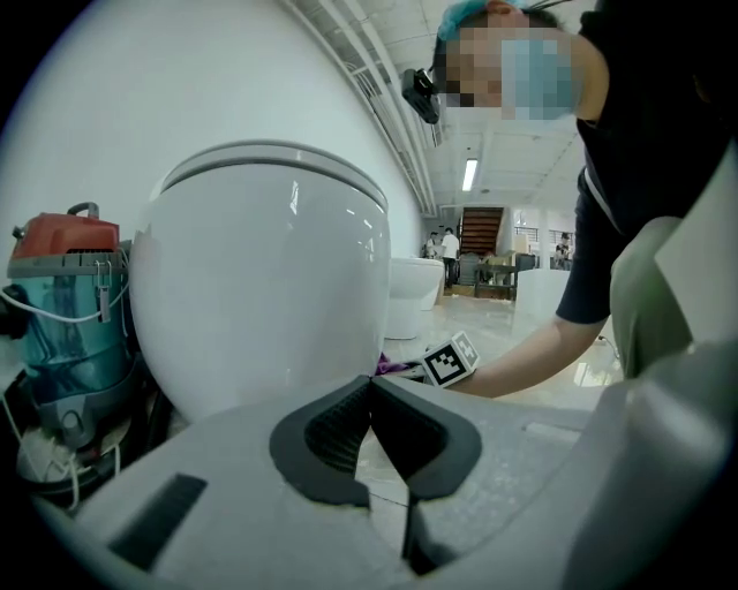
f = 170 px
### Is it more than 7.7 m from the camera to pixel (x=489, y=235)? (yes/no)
No

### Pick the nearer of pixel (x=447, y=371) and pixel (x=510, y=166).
pixel (x=447, y=371)

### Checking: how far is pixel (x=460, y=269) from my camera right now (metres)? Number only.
5.01

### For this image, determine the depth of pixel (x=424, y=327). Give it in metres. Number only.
1.24

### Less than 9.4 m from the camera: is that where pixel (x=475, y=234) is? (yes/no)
Yes

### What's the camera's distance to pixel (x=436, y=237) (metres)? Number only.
5.47

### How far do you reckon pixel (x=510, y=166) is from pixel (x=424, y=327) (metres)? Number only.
4.41

